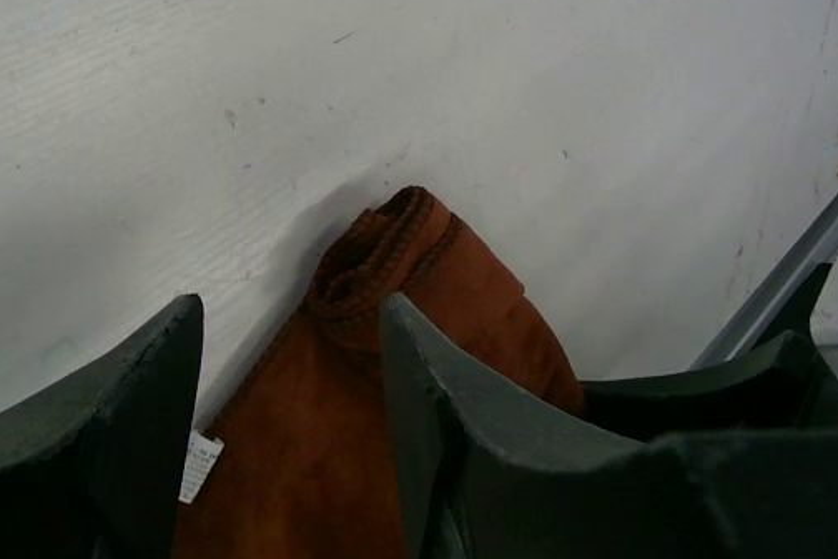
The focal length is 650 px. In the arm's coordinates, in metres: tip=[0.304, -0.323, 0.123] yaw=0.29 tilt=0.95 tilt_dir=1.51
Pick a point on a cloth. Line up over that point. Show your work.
Cloth: at (296, 506)
Where the gripper would land: (178, 265)
Gap right in the picture ≈ 0.048 m
Gap up in the picture ≈ -0.099 m
Picture right, in the arm's axes = (cos(yaw), sin(yaw)) = (cos(0.29), sin(0.29)) = (0.958, 0.286)
Picture up, in the arm's axes = (-sin(yaw), cos(yaw)) = (-0.286, 0.958)
Move = gap right × picture right + gap up × picture up = 0.048 × (0.958, 0.286) + (-0.099) × (-0.286, 0.958) = (0.074, -0.081) m
Target = tip + move = (0.304, -0.323) + (0.074, -0.081) = (0.378, -0.404) m
Distance to move = √(0.074² + (-0.081)²) = 0.110 m
Lined up already (within 0.02 m)? 0.110 ≥ 0.02, so no
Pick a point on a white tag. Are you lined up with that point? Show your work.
White tag: at (205, 451)
Where the gripper would land: (178, 265)
Gap right in the picture ≈ 0.011 m
Gap up in the picture ≈ -0.072 m
Picture right, in the arm's axes = (cos(yaw), sin(yaw)) = (cos(0.29), sin(0.29)) = (0.958, 0.286)
Picture up, in the arm's axes = (-sin(yaw), cos(yaw)) = (-0.286, 0.958)
Move = gap right × picture right + gap up × picture up = 0.011 × (0.958, 0.286) + (-0.072) × (-0.286, 0.958) = (0.031, -0.066) m
Target = tip + move = (0.304, -0.323) + (0.031, -0.066) = (0.335, -0.389) m
Distance to move = √(0.031² + (-0.066)²) = 0.073 m
Lined up (within 0.02 m)? 0.073 ≥ 0.02, so no
